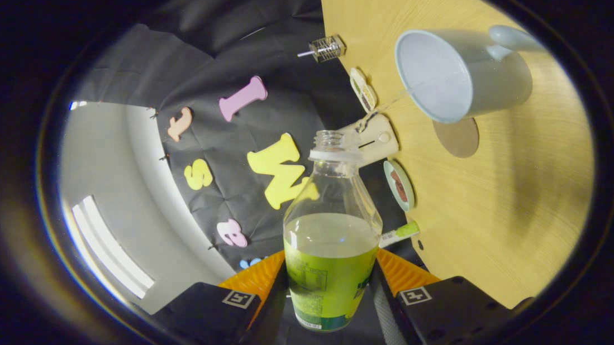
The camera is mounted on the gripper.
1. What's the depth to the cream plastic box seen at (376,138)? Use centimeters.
43.6
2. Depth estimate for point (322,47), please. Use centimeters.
44.8
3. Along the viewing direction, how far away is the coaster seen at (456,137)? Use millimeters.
210
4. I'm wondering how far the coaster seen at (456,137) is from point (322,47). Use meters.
0.512
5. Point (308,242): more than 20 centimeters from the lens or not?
No.
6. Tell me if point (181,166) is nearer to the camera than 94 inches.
Yes.
